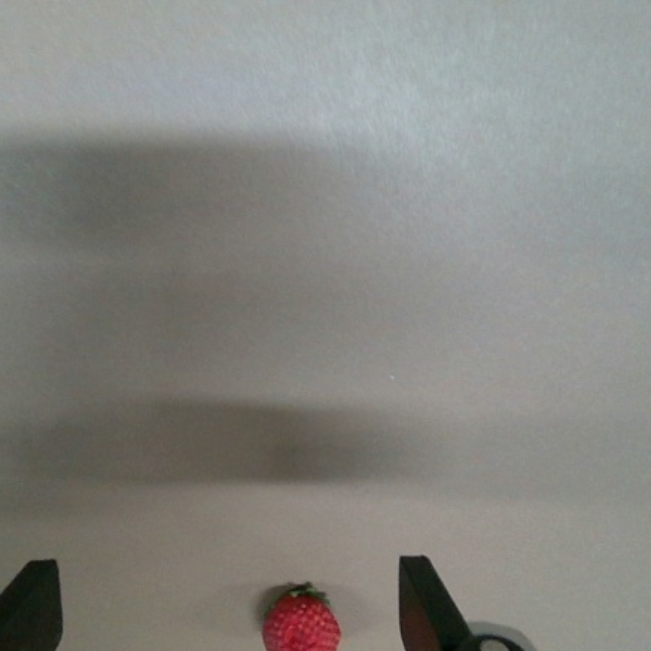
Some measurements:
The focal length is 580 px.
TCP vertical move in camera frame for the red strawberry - down
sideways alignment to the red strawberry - right: 0.9 inches
